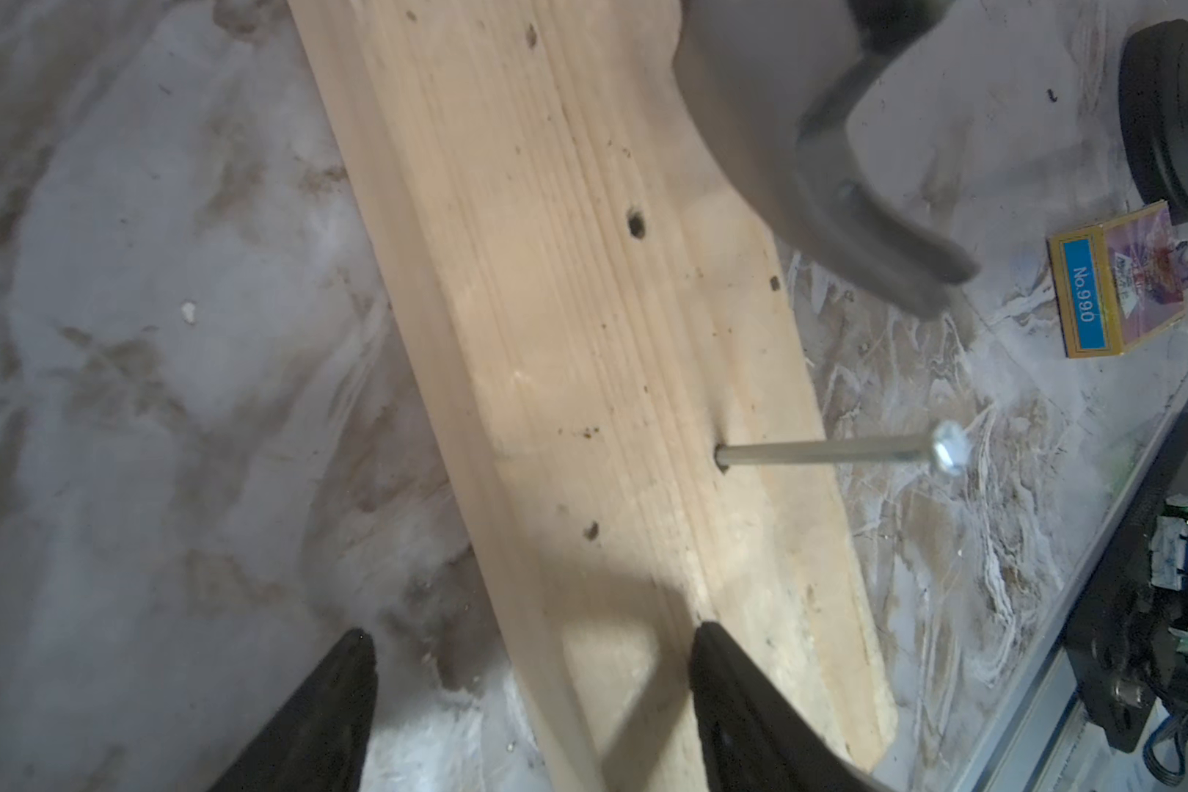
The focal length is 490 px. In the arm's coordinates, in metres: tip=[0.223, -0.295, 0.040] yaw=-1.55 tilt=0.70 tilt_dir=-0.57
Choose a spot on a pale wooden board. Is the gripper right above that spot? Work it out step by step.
Pale wooden board: at (568, 311)
Spot straight below the gripper: (530, 651)
Error right in the image ≈ 0.001 m
Error up in the image ≈ 0.060 m
Image right, in the arm's axes = (cos(yaw), sin(yaw)) = (cos(-1.55), sin(-1.55)) = (0.021, -1.000)
Image up, in the arm's axes = (-sin(yaw), cos(yaw)) = (1.000, 0.021)
Move = error right * image right + error up * image up = 0.001 * (0.021, -1.000) + 0.060 * (1.000, 0.021) = (0.060, 0.000) m
Target = tip + move = (0.223, -0.295) + (0.060, 0.000) = (0.283, -0.295) m
Distance to move = sqrt(0.060^2 + 0.000^2) = 0.060 m
Lined up (within 0.02 m)? 0.060 >= 0.02, so no
